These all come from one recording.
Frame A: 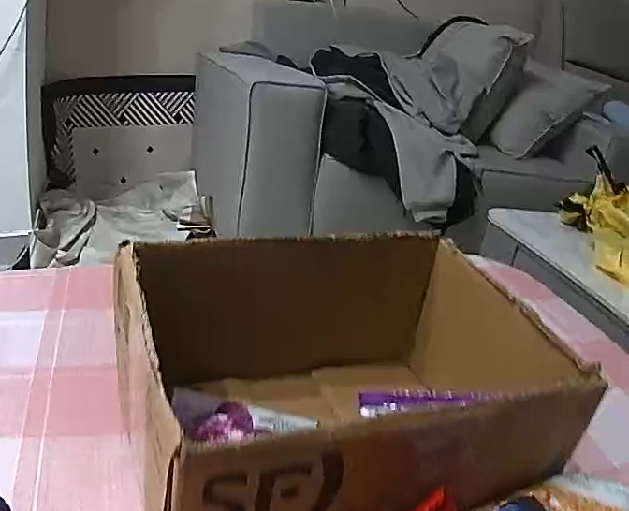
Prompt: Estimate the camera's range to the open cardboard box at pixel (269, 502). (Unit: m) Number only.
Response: 0.22

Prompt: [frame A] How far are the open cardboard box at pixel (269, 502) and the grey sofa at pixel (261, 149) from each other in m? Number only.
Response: 1.28

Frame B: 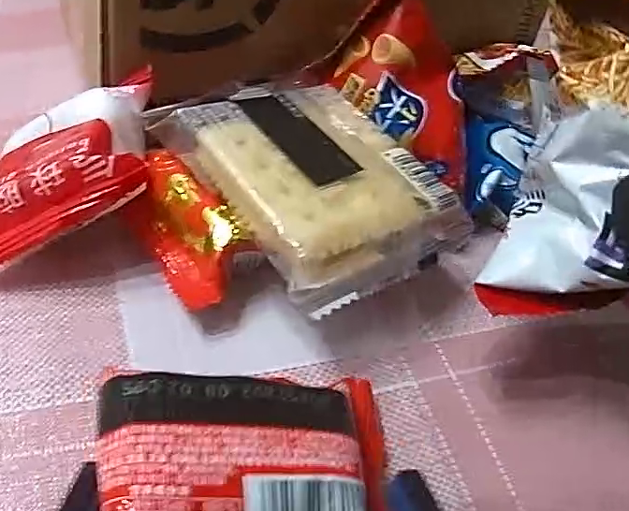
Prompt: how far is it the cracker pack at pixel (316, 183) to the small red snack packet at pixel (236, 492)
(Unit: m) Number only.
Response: 0.10

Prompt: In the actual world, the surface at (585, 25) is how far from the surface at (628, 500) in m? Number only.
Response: 0.15

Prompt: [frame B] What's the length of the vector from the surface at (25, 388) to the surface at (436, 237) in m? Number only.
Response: 0.13

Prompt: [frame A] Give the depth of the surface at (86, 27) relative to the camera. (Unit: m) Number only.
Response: 2.36

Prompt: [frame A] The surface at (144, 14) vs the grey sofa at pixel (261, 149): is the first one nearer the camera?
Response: No.

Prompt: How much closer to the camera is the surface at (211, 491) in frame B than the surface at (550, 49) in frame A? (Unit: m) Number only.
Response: 2.90

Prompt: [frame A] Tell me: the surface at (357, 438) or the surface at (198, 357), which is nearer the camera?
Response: surface at (357, 438)

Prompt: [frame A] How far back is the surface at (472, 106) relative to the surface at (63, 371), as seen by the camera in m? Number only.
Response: 1.71

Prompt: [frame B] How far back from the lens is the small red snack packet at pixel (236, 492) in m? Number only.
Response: 0.11

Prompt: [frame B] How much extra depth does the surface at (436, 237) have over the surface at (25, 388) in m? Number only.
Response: 0.03

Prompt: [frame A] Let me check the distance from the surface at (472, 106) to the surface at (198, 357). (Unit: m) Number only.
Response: 1.98

